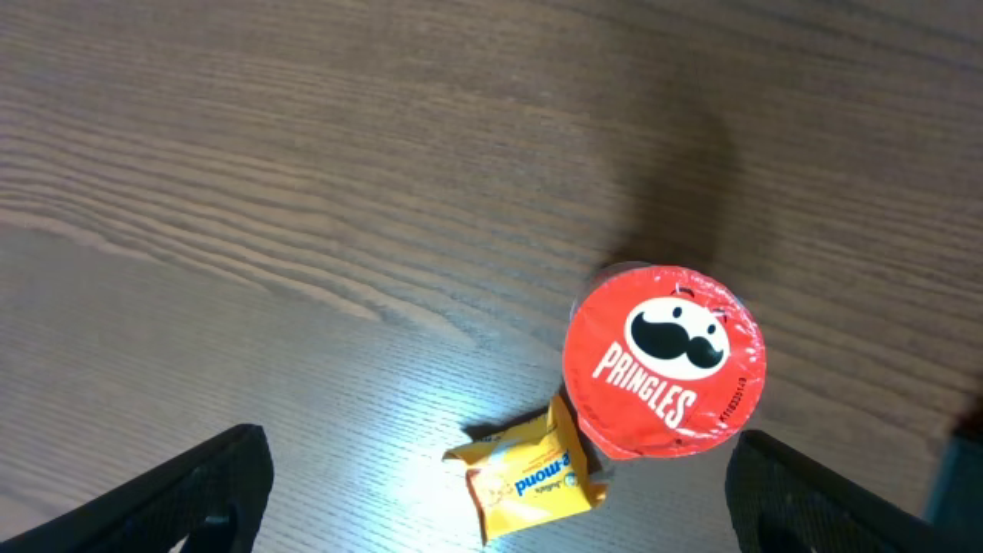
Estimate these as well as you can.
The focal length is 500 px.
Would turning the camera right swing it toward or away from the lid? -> toward
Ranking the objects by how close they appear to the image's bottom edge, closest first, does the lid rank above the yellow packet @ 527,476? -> no
